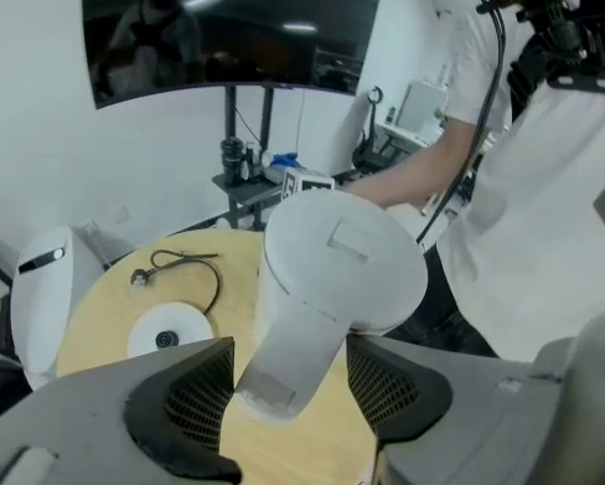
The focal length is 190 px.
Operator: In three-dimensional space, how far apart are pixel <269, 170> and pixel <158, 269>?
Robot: 62.8 cm.
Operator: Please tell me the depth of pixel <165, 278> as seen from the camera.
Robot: 30.3 cm.
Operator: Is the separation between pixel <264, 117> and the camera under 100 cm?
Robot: Yes.
